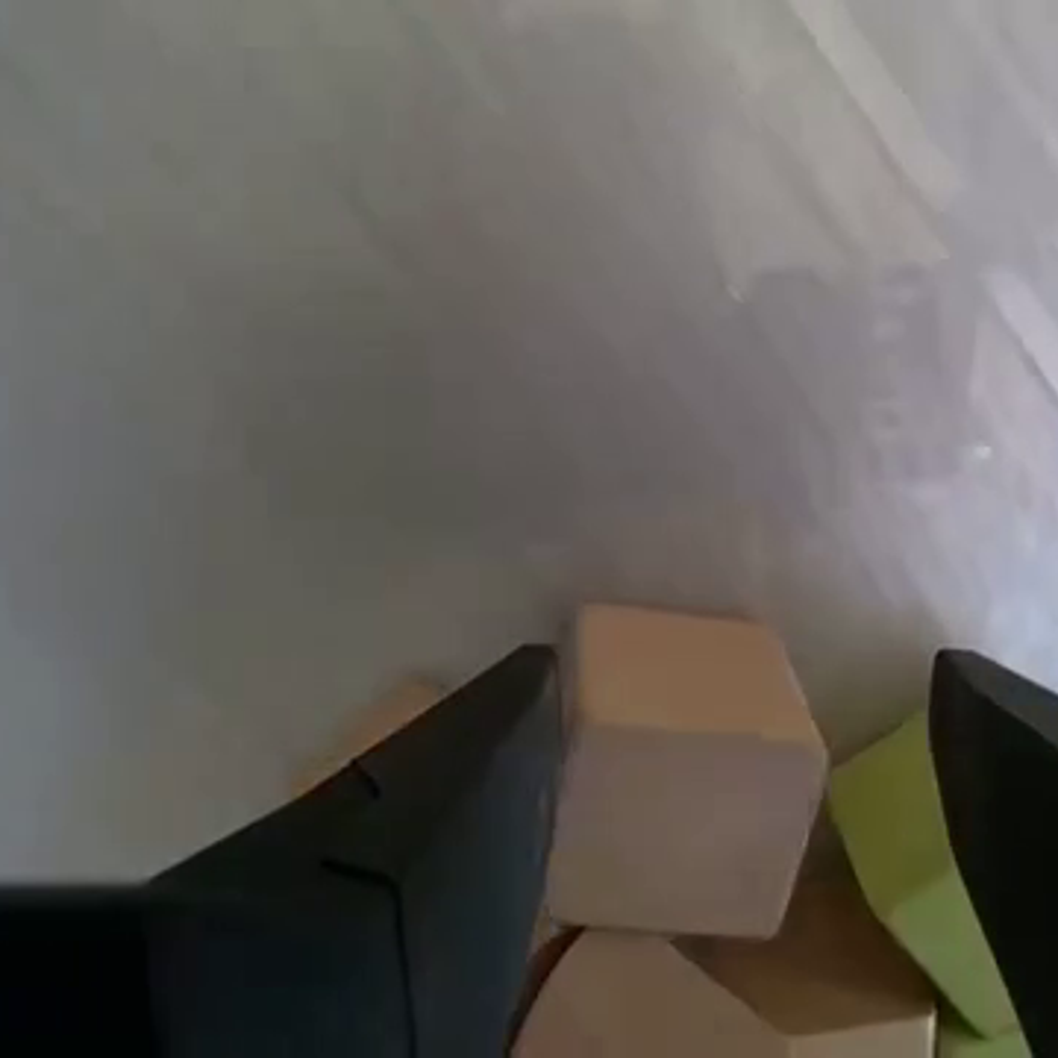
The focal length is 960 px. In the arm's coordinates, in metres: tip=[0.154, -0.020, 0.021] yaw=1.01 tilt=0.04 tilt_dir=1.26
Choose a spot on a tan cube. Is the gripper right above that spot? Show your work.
Tan cube: pixel (674, 771)
Where the gripper would land: (725, 581)
Gap right in the picture ≈ -0.009 m
Gap up in the picture ≈ -0.009 m
Picture right, in the arm's axes = (cos(yaw), sin(yaw)) = (cos(1.01), sin(1.01)) = (0.532, 0.847)
Picture up, in the arm's axes = (-sin(yaw), cos(yaw)) = (-0.847, 0.532)
Move = gap right * picture right + gap up * picture up = -0.009 * (0.532, 0.847) + (-0.009) * (-0.847, 0.532) = (0.003, -0.012) m
Target = tip + move = (0.154, -0.020) + (0.003, -0.012) = (0.157, -0.032) m
Distance to move = sqrt(0.003^2 + (-0.012)^2) = 0.012 m
Lined up (within 0.02 m)? 0.012 < 0.02, so yes
